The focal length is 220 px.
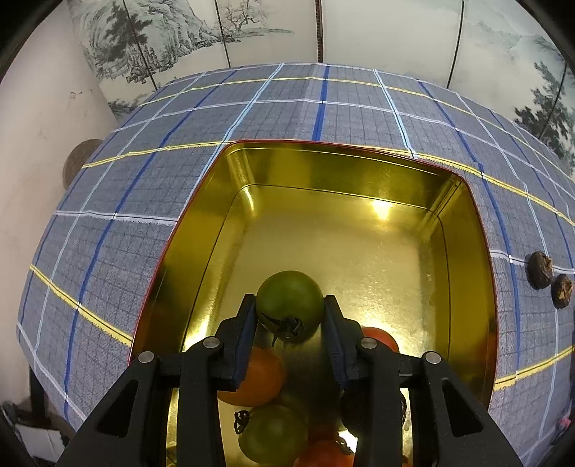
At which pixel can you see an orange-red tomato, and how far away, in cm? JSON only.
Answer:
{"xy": [255, 377], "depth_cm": 8.9}

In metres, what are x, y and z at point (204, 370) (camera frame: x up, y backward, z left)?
(-0.042, -0.060, 0.027)

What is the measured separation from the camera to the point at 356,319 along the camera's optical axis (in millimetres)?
126

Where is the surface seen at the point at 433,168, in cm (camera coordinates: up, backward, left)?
(5.2, -12.4, -10.2)

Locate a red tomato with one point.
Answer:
(381, 338)

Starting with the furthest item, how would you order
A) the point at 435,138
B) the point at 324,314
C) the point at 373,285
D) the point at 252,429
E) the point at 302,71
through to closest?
the point at 302,71
the point at 435,138
the point at 373,285
the point at 324,314
the point at 252,429

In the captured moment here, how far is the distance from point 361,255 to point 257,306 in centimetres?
8.0

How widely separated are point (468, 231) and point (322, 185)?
0.115m

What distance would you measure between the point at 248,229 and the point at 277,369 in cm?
10.2

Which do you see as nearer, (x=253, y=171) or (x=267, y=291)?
(x=267, y=291)

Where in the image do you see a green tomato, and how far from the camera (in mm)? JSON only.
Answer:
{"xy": [290, 304], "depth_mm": 101}

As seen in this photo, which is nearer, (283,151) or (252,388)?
(252,388)

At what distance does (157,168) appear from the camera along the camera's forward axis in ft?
0.718

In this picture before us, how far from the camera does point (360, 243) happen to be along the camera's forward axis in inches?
5.92

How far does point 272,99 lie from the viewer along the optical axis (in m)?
0.273

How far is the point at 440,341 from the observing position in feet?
0.362

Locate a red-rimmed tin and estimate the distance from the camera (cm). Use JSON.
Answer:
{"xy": [467, 287], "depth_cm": 10.2}

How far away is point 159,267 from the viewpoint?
0.098 m

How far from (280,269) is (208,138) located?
0.193 metres

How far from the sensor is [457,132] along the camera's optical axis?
22.3cm

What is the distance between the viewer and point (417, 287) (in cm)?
13.1
